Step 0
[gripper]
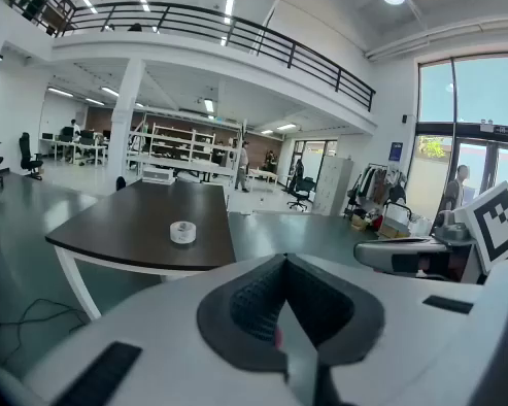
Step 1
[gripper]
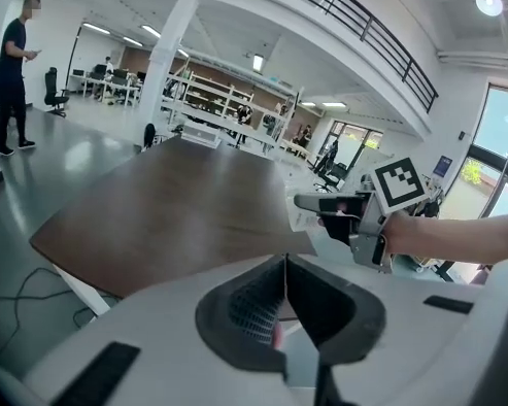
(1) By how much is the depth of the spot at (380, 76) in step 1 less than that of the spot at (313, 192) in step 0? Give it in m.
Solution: 3.89m
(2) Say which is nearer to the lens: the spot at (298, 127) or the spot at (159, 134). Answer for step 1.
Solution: The spot at (159, 134)
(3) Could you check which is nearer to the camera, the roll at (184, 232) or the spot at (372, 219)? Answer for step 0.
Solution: The roll at (184, 232)
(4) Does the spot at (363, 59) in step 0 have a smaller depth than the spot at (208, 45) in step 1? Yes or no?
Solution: Yes
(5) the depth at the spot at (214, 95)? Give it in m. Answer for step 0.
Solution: 4.03m
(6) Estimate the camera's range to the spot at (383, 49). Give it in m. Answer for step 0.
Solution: 2.13m
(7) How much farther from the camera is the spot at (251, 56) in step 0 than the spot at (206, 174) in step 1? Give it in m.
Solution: 1.40m
